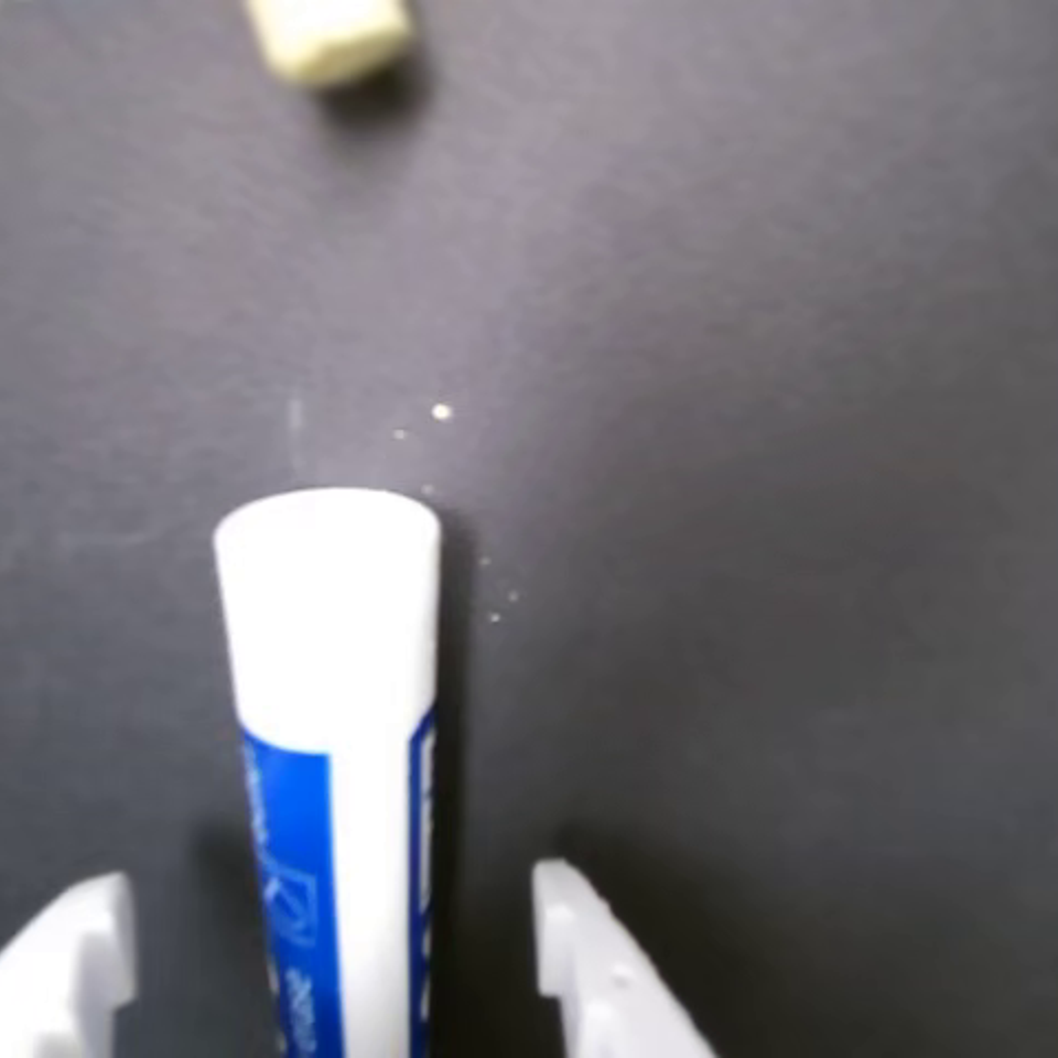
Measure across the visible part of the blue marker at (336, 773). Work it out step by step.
Physical size ≈ 1.6 cm
Edge pixels: (245, 773), (430, 773)
Apparent size = 430 − 245 = 185 px
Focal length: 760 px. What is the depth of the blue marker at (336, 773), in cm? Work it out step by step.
Depth = focal length × physical size / apparent size = 760 × 1.6 / 185 = 6.6 cm
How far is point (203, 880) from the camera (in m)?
0.094
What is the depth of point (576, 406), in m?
0.068
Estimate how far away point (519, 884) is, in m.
0.090
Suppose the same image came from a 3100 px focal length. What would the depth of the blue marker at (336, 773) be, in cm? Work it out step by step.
Depth = focal length × physical size / apparent size = 3100 × 1.6 / 185 = 26.8 cm
